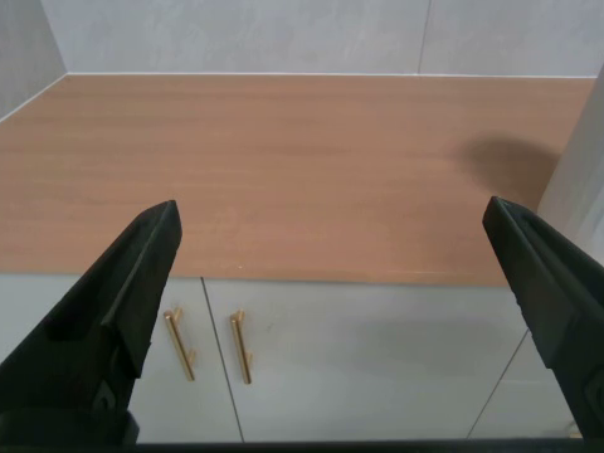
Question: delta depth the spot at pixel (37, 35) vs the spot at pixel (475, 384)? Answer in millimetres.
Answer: 200

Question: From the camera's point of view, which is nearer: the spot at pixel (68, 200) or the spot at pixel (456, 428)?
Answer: spot at pixel (68, 200)

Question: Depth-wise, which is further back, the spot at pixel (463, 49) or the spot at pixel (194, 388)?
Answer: spot at pixel (463, 49)

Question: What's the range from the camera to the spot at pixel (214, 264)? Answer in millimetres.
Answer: 430

